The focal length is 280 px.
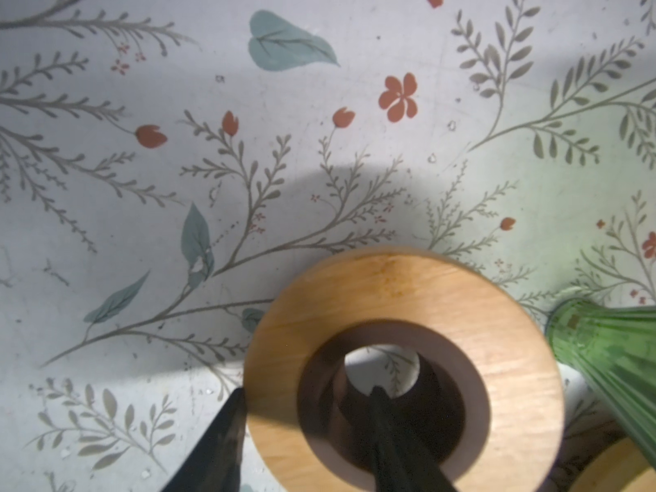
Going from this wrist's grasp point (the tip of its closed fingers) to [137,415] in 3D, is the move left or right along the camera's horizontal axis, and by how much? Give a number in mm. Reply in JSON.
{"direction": "left", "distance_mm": 68}

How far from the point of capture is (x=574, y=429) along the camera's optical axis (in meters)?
0.15

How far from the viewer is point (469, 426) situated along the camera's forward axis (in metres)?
0.09

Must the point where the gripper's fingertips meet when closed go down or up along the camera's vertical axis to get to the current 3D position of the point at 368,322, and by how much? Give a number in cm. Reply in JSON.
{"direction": "up", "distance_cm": 2.9}

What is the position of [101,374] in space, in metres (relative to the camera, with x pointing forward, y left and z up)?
(0.099, 0.087, -0.046)

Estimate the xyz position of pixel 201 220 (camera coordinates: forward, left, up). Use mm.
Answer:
(100, 47, 9)

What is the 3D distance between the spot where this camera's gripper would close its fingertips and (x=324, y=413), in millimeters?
8

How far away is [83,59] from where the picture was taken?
8.5 cm

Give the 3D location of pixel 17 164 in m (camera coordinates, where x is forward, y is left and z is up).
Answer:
(0.085, 0.104, 0.026)

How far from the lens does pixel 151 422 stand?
0.347 ft

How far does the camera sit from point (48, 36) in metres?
0.08

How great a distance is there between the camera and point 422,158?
11.5cm

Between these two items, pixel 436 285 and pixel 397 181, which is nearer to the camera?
pixel 436 285

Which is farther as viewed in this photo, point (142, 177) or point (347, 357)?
point (347, 357)

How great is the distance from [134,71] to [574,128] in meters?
0.17

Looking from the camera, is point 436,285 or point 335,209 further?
point 335,209

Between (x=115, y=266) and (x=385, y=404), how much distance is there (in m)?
0.10

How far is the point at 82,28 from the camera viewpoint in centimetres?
8.4

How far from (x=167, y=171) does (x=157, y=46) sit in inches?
1.51

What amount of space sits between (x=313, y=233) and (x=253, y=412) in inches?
2.48

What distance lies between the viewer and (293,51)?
99mm

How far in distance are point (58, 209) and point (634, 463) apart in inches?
9.63

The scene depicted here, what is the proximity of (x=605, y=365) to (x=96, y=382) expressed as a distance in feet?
0.63

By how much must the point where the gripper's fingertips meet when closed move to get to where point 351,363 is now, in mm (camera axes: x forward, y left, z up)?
(27, -18, 4)

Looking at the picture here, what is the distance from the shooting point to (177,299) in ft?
0.33
